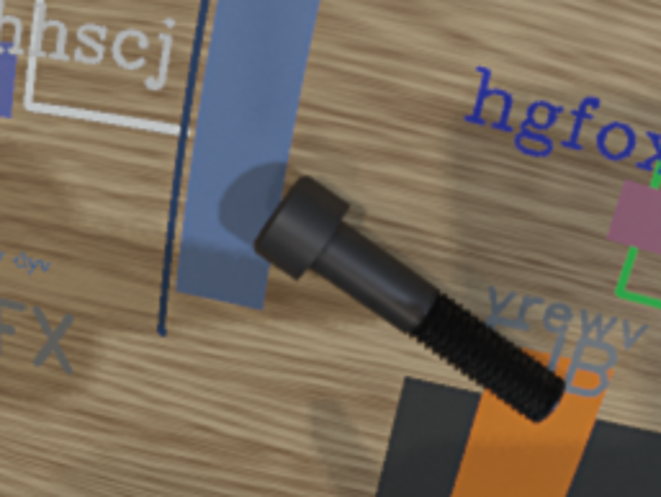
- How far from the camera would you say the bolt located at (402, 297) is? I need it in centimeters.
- 15 centimeters
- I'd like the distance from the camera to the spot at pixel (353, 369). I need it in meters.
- 0.17 meters
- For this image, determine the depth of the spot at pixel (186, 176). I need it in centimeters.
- 16 centimeters
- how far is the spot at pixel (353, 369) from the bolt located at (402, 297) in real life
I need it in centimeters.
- 3 centimeters
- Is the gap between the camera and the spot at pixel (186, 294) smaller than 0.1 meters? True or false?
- False
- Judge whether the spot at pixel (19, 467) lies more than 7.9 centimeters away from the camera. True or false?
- True
